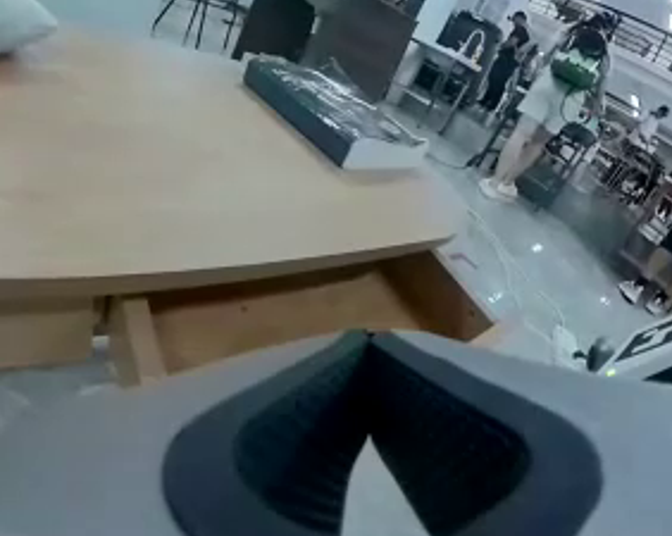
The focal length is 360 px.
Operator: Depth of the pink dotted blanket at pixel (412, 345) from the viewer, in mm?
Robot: not found
